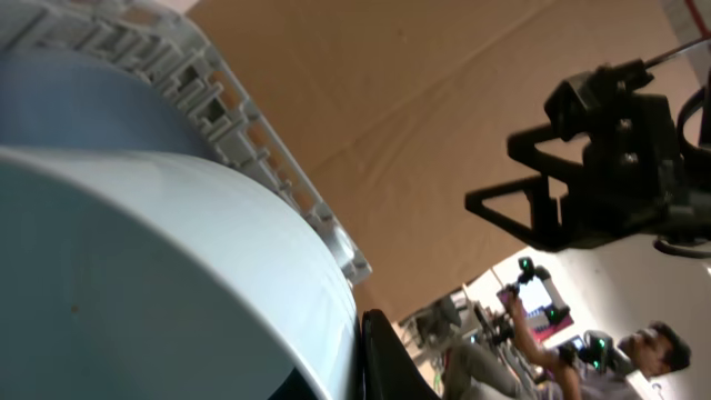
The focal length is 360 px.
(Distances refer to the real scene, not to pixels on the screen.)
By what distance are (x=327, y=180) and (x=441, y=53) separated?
13.53 inches

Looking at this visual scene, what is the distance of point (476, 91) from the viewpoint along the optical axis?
71.5 cm

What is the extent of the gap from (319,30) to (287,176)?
0.329m

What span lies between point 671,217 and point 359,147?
1.942 ft

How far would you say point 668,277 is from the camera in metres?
3.036

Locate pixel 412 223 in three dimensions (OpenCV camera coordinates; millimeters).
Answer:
(120, 52, 800)

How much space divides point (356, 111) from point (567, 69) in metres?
0.417

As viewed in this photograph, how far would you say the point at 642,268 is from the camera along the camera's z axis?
9.971 feet

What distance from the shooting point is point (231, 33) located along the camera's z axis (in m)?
0.709

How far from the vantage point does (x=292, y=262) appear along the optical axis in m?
0.066

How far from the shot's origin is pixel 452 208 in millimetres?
786

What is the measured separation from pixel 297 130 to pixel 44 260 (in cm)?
69.5

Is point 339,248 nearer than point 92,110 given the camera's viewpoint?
No

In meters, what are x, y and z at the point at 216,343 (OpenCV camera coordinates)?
(-0.038, 0.038, 0.095)

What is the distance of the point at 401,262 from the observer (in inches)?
32.51

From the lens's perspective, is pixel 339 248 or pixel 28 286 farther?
pixel 339 248

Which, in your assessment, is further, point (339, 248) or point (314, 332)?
point (339, 248)

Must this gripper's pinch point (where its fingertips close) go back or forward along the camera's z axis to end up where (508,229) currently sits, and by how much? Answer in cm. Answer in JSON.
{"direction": "forward", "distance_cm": 21.4}

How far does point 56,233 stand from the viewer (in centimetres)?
8.2

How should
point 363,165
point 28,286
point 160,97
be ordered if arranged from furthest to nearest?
point 363,165 → point 160,97 → point 28,286

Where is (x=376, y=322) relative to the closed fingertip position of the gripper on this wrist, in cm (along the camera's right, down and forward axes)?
(0.5, -0.6, -1.3)

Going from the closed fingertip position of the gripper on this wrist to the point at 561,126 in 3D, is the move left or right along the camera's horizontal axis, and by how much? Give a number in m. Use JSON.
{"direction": "right", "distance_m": 0.165}

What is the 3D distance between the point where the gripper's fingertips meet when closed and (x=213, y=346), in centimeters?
3.8

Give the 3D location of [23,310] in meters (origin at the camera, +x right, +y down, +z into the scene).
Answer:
(-0.080, 0.026, 0.085)

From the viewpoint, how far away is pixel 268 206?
0.078m

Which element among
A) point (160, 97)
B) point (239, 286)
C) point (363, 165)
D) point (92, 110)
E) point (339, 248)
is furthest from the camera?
point (363, 165)

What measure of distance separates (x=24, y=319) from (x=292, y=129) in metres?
0.697
